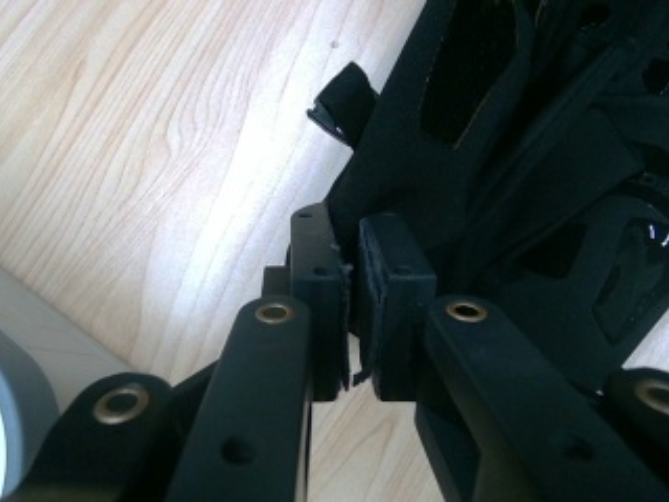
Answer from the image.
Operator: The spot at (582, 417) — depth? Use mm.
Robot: 56 millimeters
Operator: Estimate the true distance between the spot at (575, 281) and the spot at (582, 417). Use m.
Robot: 0.122 meters
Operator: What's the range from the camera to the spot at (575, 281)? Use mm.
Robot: 164 millimeters
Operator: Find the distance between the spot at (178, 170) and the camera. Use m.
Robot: 0.217 meters
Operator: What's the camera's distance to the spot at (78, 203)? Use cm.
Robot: 22.0 centimeters
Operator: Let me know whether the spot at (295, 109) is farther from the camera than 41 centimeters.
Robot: no
